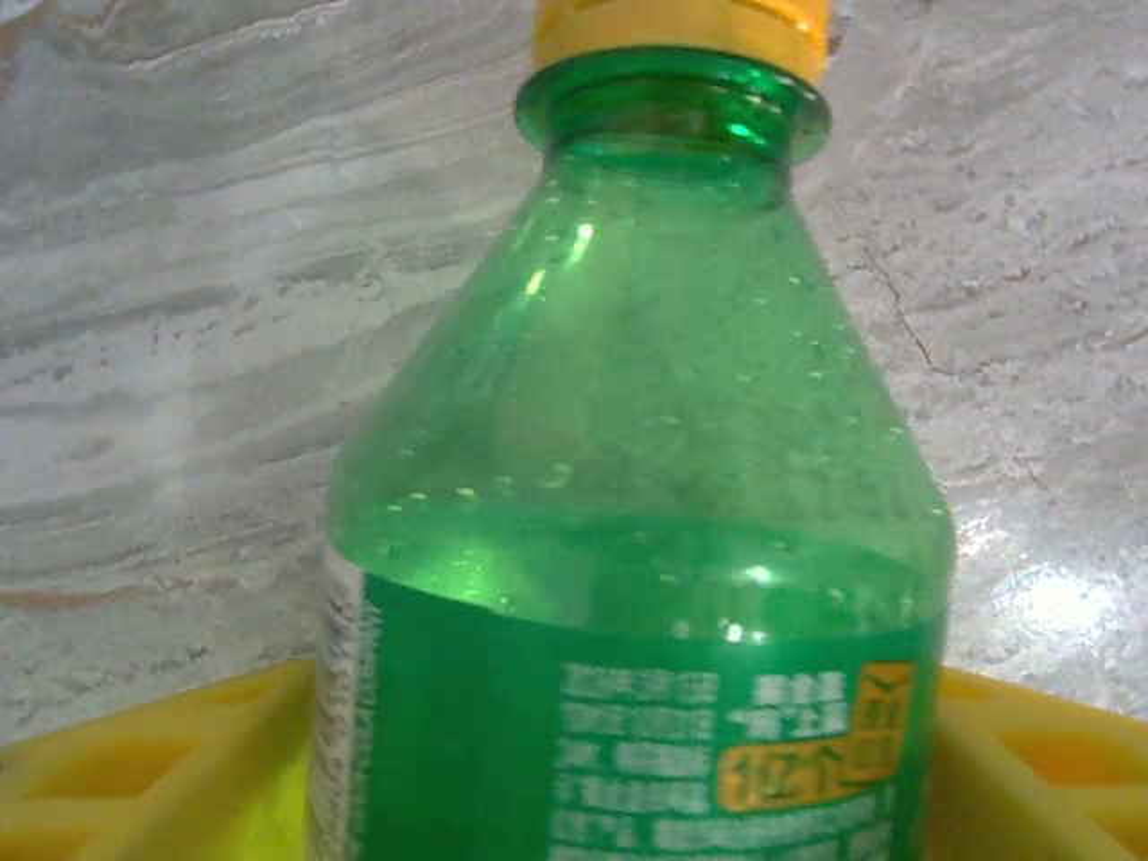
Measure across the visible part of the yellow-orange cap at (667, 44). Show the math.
Actual size ≈ 3.2 cm
Edge pixels: (531, 44), (827, 44)
Size in pixels = 827 − 531 = 296 px
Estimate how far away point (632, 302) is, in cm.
6.6
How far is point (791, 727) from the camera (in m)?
0.06
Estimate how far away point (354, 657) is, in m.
0.06
